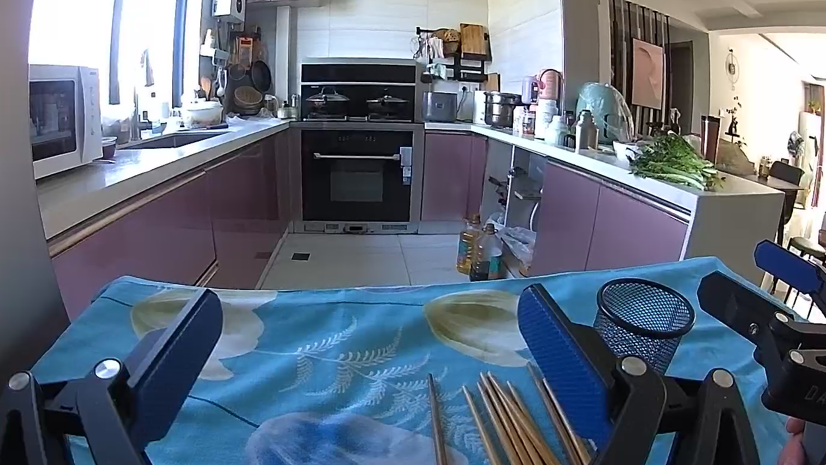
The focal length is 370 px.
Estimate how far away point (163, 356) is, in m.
0.075
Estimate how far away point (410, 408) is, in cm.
25.9
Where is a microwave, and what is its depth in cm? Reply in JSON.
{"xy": [63, 94], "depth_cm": 62.2}
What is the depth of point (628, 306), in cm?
25.0
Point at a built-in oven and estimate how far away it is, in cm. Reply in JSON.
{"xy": [357, 173], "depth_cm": 256.8}
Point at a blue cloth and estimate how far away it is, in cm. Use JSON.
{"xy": [297, 459], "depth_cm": 20.2}
